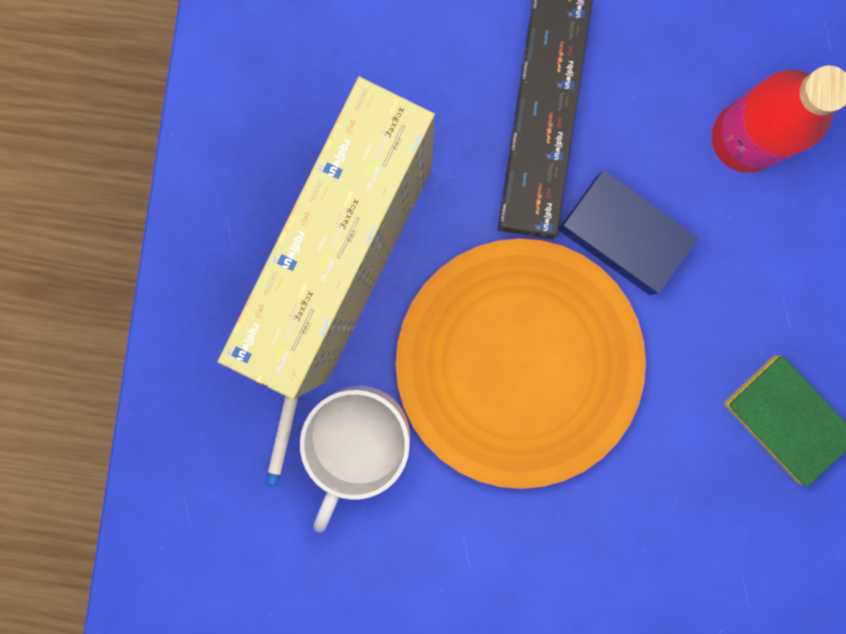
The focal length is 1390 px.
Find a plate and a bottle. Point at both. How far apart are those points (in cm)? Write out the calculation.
Plate: at (520, 363), depth ≈ 114.6 cm
Bottle: at (778, 118), depth ≈ 98.5 cm
Offset in the image plane ≈ 24.8 cm
Depth offset = 114.6 - 98.5 = 16.1 cm
Straight-line distance = √(offset in the image plane² + depth offset²) = √(24.8² + 16.1²) = 29.6 cm
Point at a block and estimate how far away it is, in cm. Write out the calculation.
Pixel: (628, 233)
Edge pixels: (580, 199), (676, 268)
Size in pixels = √((676 - 580)² + (268 - 199)²) = 118 px
Real size ≈ 9.4 cm
Depth = focal length × real size / size in pixels = 1390 × 9.4 / 118 = 110.7 cm
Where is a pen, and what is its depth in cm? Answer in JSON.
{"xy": [281, 441], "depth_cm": 113.9}
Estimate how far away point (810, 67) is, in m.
1.15
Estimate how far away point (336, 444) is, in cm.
114.5
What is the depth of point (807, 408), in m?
1.12
